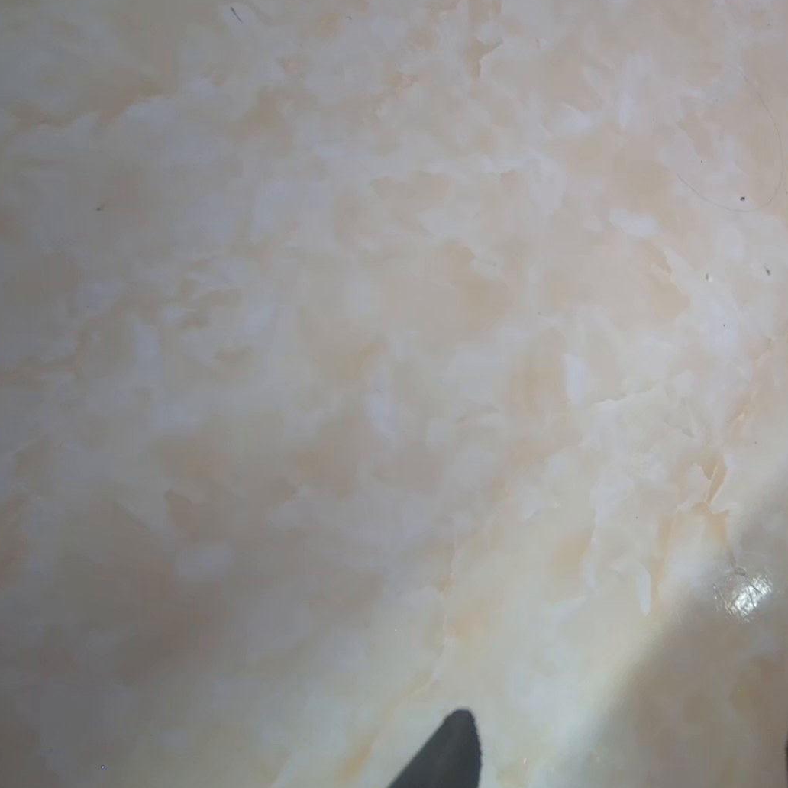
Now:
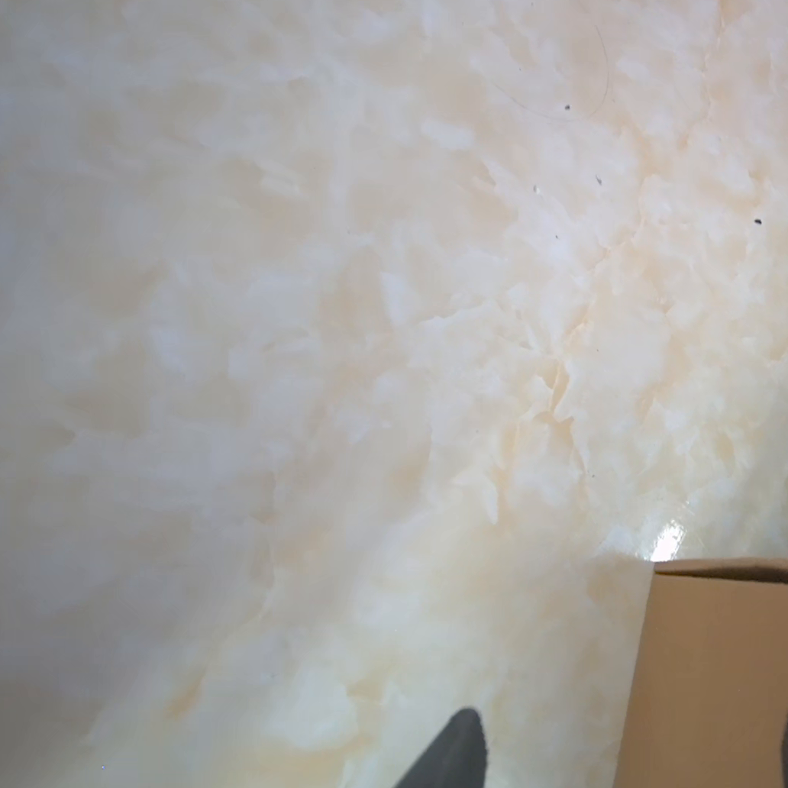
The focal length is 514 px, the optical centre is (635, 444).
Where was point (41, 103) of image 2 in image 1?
[307, 190]
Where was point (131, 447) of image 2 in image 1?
[340, 506]
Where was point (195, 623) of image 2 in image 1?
[372, 685]
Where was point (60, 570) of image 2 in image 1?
[270, 618]
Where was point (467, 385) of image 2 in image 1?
[631, 470]
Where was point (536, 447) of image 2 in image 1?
[690, 538]
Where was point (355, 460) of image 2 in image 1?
[525, 536]
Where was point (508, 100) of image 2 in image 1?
[689, 191]
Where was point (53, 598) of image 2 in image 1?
[261, 644]
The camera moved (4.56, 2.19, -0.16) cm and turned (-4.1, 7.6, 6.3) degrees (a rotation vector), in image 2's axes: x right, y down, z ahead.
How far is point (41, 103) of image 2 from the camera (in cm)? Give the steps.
Match in image 1: (307, 190)
Lens distortion: small, but non-square pixels can throw off triangulation
Estimated depth ≈ 19.3 cm
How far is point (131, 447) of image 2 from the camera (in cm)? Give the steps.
Match in image 1: (340, 506)
Lens distortion: small
Corrected for the turn = (340, 506) rotated by (4.1, -7.6, -6.3) degrees = (252, 511)
Disparity in x = 252 - 131 = 121 px
Pixels from centre = 252 - 635 = -383 px
Depth = (focal length · move right - pixels from centre · move ahead) / disparity = (514 · 4.56 - (-383) · (-0.16)) / 121 = (2343.84 - 61.28) / 121 = 2282.56 / 121 = 18.9 cm
